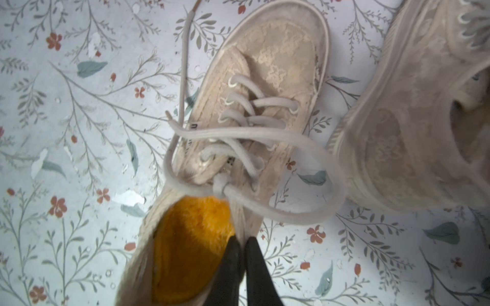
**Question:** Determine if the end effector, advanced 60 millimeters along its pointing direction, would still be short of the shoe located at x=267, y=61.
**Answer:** Yes.

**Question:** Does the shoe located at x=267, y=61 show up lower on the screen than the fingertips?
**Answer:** No.

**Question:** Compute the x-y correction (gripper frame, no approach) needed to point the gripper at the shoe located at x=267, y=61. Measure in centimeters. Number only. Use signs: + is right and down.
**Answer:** 2.2, -8.5

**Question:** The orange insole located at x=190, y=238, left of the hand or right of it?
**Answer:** left

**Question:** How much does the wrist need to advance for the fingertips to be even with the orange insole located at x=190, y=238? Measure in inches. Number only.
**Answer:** 0.4

